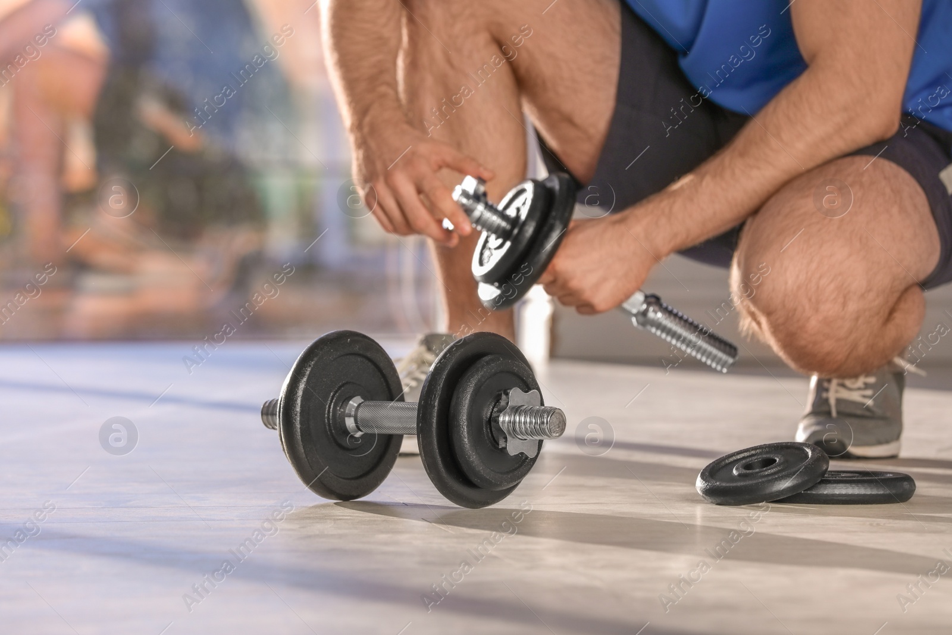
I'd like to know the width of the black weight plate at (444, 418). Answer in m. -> about 0.15 meters
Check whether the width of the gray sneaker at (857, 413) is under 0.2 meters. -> yes
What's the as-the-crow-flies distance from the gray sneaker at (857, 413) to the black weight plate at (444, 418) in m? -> about 0.61 meters
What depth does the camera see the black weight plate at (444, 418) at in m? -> about 1.31 meters
